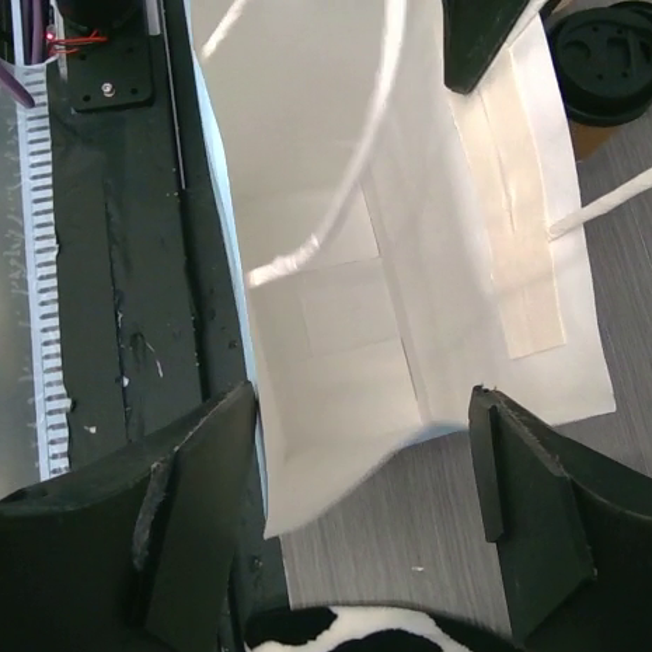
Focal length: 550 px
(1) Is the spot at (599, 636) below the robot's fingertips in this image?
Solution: yes
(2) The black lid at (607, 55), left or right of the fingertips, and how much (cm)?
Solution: right 16.1 cm
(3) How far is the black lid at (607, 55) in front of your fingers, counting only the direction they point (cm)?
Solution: 30.6 cm
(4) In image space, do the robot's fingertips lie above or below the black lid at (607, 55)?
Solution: below
